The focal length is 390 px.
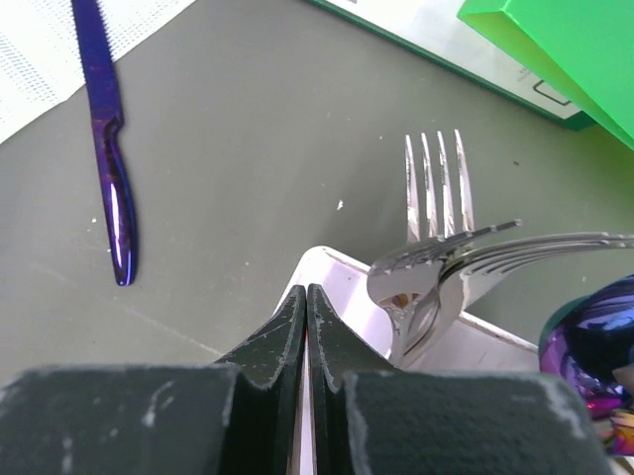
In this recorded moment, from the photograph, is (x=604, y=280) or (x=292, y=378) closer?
(x=292, y=378)

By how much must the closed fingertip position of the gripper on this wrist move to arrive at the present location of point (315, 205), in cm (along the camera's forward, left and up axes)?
(10.0, -0.3, 4.3)

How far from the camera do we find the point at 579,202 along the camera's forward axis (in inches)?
10.08

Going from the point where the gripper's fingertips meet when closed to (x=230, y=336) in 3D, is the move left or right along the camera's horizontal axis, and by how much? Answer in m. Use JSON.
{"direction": "left", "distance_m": 0.051}

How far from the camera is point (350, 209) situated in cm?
25.0

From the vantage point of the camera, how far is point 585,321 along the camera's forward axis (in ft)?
0.397

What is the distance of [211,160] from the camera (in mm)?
248

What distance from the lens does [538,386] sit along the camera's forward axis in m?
0.033

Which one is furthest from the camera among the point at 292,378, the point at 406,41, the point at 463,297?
the point at 406,41

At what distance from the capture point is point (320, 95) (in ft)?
0.827

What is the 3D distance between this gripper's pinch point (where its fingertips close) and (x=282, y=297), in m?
0.093

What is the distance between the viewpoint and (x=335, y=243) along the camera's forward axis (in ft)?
0.815

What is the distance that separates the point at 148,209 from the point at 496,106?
237 mm

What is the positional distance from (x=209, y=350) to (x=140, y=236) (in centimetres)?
8.4

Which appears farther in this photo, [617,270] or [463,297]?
[617,270]

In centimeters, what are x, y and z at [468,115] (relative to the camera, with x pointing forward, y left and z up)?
(25.6, -10.0, 8.3)

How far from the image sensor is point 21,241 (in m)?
0.241

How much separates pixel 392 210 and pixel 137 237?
163 millimetres

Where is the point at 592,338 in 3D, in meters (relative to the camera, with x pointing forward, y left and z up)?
(0.120, -0.086, -0.031)

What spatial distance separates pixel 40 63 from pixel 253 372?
276 mm

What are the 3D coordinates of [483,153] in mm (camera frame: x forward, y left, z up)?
(255, -110, 57)

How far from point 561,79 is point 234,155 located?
0.179 m

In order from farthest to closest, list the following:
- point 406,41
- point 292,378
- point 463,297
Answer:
1. point 406,41
2. point 463,297
3. point 292,378

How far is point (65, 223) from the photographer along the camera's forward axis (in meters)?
0.242

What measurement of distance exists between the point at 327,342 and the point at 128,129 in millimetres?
220

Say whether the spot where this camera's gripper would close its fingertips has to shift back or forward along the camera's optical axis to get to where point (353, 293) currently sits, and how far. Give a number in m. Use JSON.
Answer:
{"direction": "forward", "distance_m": 0.094}
